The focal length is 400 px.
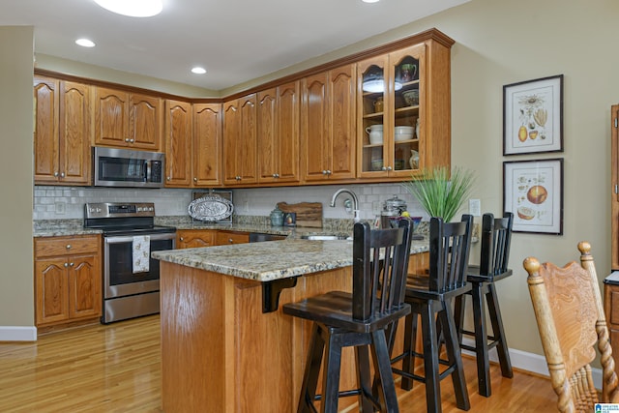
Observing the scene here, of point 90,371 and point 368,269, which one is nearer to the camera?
point 368,269

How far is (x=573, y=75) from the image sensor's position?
8.11 feet

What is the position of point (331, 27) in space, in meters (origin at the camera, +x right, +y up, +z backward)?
(0.18, 1.51, -3.37)

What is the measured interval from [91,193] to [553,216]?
4.25m

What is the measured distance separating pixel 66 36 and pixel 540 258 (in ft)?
13.7

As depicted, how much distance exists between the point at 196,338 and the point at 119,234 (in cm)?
241

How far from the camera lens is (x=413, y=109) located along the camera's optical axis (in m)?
2.97

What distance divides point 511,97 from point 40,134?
396cm

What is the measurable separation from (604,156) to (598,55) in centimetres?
61

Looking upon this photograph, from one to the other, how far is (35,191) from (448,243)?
12.9 feet

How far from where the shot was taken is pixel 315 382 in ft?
5.59

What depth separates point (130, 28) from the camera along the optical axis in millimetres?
3342

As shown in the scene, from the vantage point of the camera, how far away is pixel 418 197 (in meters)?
2.91

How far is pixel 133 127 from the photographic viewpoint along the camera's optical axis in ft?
14.0

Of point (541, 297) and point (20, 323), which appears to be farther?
point (20, 323)

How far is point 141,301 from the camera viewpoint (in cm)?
395

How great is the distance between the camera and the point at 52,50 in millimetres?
3865

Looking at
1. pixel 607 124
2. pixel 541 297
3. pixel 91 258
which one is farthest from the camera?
pixel 91 258

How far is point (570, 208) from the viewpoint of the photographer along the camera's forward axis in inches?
97.8

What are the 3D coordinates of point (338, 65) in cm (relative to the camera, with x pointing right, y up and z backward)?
(25, 122, -345)

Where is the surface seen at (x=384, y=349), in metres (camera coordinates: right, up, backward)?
(0.29, -0.56, -1.55)

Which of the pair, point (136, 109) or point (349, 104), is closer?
point (349, 104)

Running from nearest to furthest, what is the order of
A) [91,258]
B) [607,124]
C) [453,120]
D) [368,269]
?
[368,269] < [607,124] < [453,120] < [91,258]
